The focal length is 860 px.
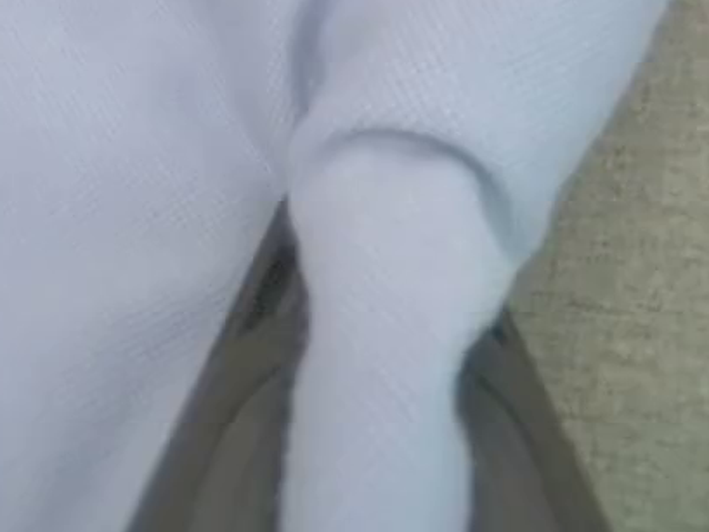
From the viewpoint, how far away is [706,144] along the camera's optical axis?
0.350 feet

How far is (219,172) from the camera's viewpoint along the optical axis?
0.371 feet

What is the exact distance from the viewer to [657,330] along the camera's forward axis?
10.6 centimetres

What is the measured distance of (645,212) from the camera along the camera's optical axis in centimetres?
10.8

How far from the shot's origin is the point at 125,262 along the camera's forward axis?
0.114 meters

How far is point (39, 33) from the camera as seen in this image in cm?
12.4

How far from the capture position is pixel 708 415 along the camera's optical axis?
10.3 centimetres

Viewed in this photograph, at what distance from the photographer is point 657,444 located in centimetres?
10.5

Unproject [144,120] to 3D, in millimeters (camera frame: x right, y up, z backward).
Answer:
(-30, 21, -120)

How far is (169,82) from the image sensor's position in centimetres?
12.1
